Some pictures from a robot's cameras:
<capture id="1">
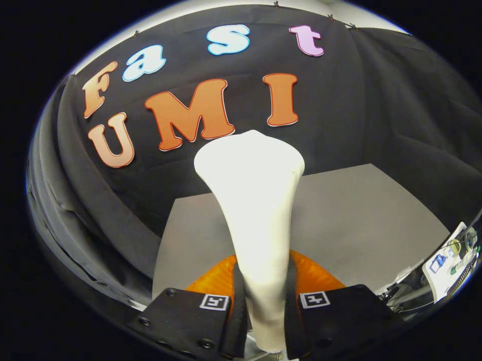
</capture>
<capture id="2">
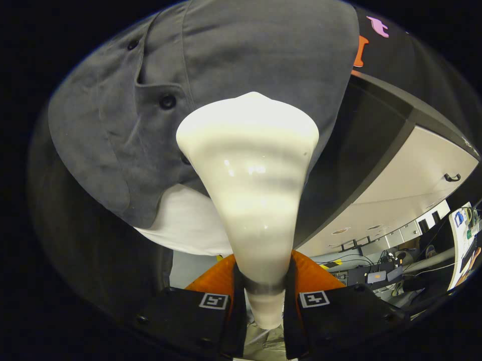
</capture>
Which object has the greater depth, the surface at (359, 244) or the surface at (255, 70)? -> surface at (359, 244)
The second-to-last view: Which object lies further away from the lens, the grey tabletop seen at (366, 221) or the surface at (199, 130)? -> surface at (199, 130)
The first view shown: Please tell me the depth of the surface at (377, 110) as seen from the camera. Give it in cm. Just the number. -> 65.2
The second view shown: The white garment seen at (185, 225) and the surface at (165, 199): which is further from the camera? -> white garment seen at (185, 225)
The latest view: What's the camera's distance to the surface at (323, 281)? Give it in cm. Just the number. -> 7.8
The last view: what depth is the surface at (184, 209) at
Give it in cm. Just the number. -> 25.8
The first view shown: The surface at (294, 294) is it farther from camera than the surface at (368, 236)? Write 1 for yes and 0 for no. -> 0
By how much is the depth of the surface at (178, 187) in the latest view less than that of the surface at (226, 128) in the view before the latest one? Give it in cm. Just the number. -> 50.1
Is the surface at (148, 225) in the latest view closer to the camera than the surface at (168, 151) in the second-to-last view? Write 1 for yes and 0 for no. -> 1
